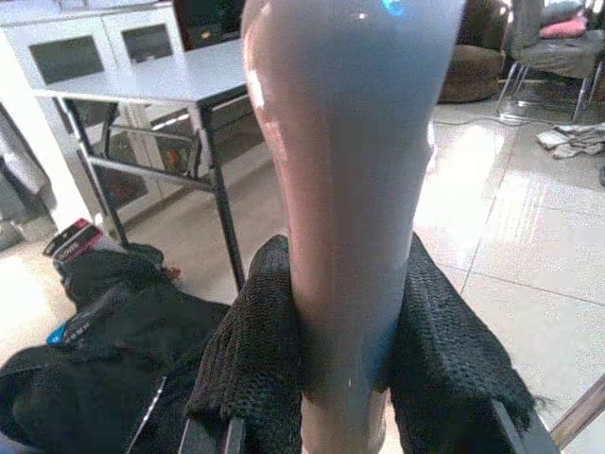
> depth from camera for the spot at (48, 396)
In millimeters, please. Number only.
599
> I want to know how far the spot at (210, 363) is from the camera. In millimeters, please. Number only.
63
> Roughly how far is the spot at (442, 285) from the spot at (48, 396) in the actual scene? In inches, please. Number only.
28.3
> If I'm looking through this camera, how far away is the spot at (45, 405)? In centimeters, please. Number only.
59.3
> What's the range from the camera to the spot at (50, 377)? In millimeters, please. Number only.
615
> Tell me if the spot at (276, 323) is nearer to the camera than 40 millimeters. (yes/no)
No.
